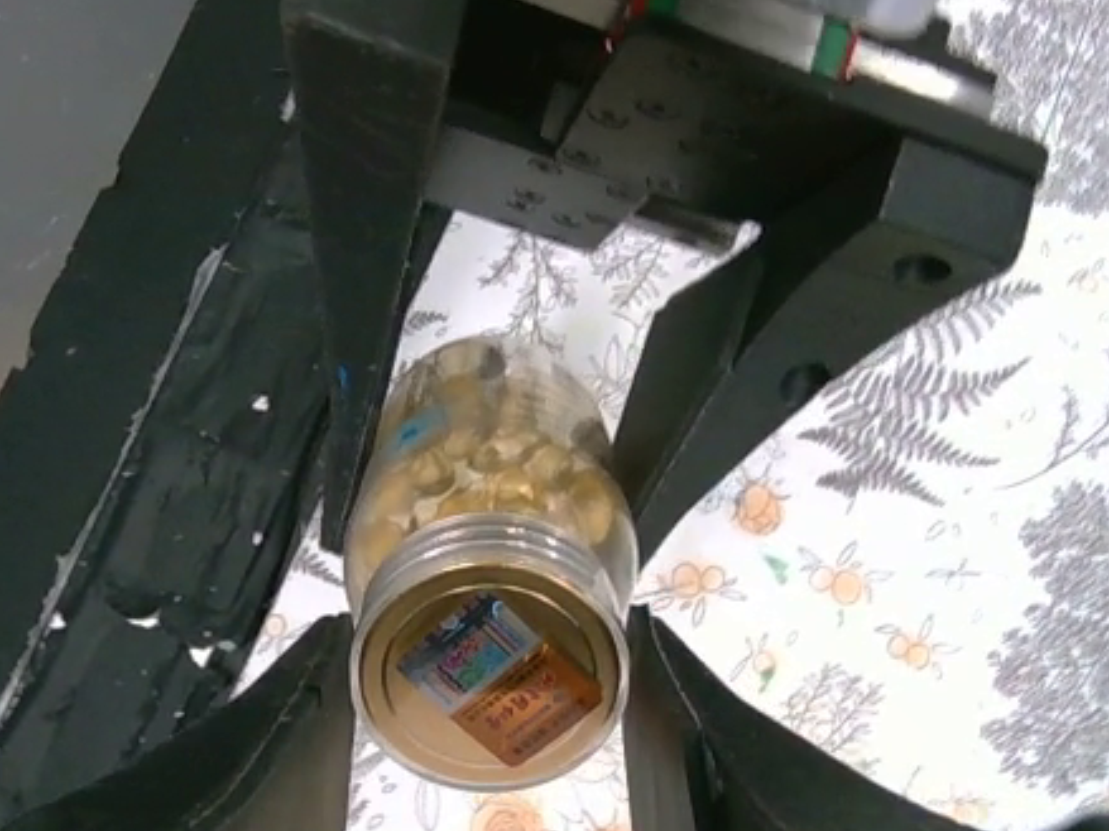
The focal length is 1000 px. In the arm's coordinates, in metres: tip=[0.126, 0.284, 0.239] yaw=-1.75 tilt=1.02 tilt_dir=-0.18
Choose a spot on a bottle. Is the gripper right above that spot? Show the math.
Bottle: at (488, 536)
Going straight down, the gripper lands at: (494, 638)
Gap right in the image: about -0.001 m
Gap up in the image: about 0.014 m
Image right, in the arm's axes = (cos(yaw), sin(yaw)) = (cos(-1.75), sin(-1.75)) = (-0.178, -0.984)
Image up, in the arm's axes = (-sin(yaw), cos(yaw)) = (0.984, -0.178)
Move = gap right * image right + gap up * image up = -0.001 * (-0.178, -0.984) + 0.014 * (0.984, -0.178) = (0.014, -0.002) m
New position = tip + move = (0.126, 0.284) + (0.014, -0.002) = (0.140, 0.282) m
Distance to move = sqrt(0.014^2 + (-0.002)^2) = 0.014 m
Lined up (within 0.02 m)? 0.014 < 0.02, so yes
